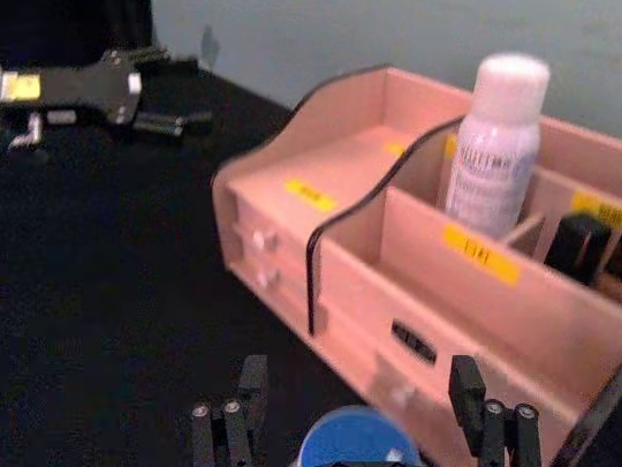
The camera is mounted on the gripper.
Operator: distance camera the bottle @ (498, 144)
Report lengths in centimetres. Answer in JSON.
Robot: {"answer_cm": 23.6}
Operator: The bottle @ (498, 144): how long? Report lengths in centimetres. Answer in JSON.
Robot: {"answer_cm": 9.8}
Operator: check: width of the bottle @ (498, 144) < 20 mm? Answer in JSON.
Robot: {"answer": false}
